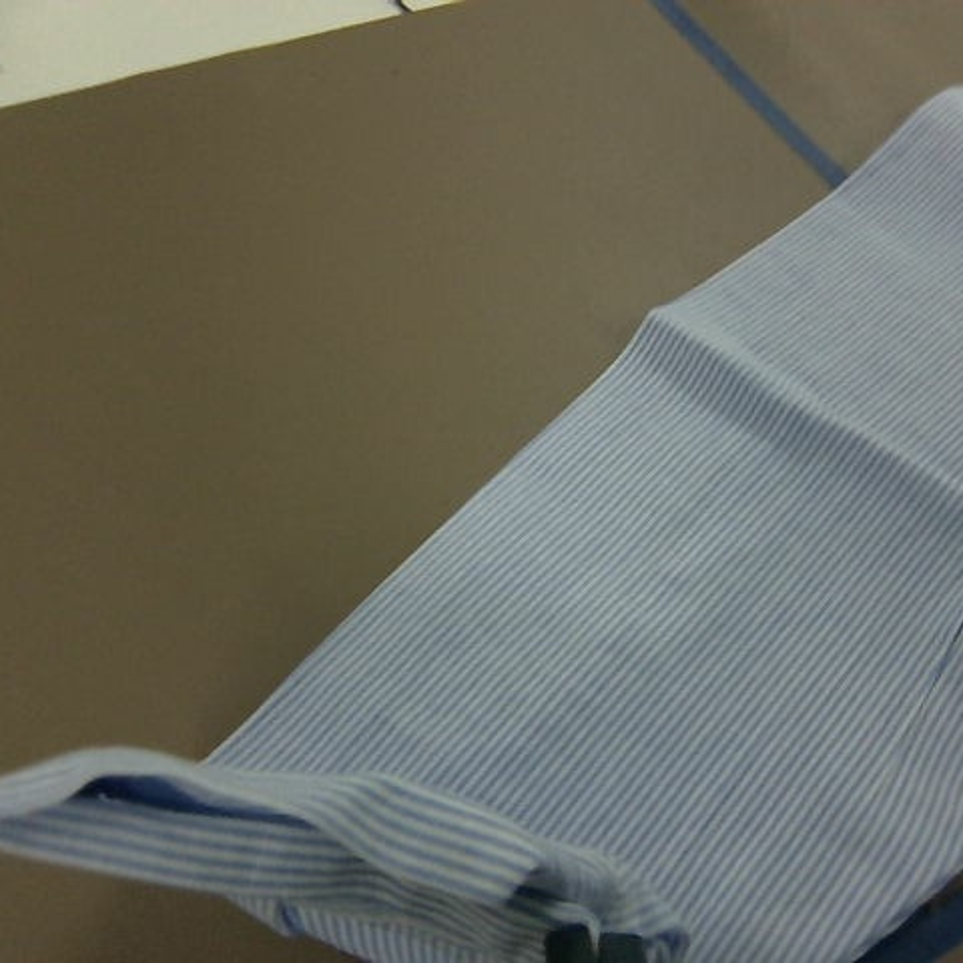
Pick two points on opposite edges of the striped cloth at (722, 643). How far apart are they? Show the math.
Physical span ≈ 16.6 cm
Endpoints: (560, 417), (913, 907)
Apparent span = √((913 - 560)² + (907 - 417)²) = 604 px
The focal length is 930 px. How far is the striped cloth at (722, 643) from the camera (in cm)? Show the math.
Distance from the camera = focal length · physical span / apparent span = 930 · 16.6 / 604 = 25.6 cm
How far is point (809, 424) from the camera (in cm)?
30.1
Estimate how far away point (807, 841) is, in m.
0.230
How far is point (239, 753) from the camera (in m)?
0.235
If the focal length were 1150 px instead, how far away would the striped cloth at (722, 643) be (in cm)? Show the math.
Distance from the camera = focal length · physical span / apparent span = 1150 · 16.6 / 604 = 31.6 cm
